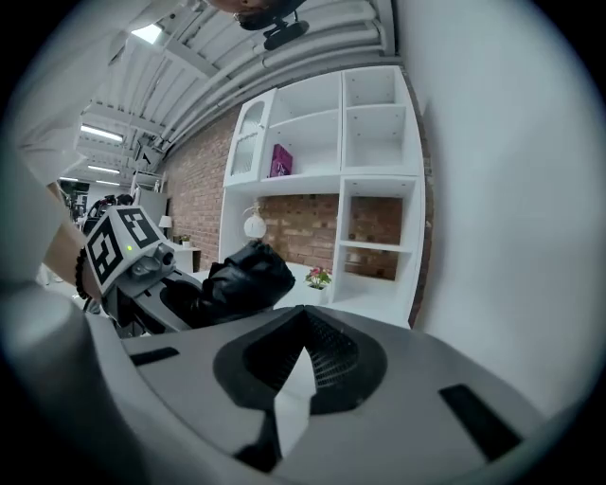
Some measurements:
Please verify whether the lens is less than 190 cm from point [289, 251].
Answer:
Yes.
From where the camera sits, does point [302, 212] lie nearer than point [200, 181]?
Answer:
Yes.
Depth comparison between point [180, 213] and point [211, 188]: which is farther?
Answer:
Point [180, 213].
What margin of depth does point [300, 111] have over point [405, 183]?
Answer:
38.3 cm.
Distance from point [405, 183] to point [211, 188]?
Answer:
173.9 cm.
Distance of point [302, 212] relative to point [180, 213]?
Answer:
200.8 cm.
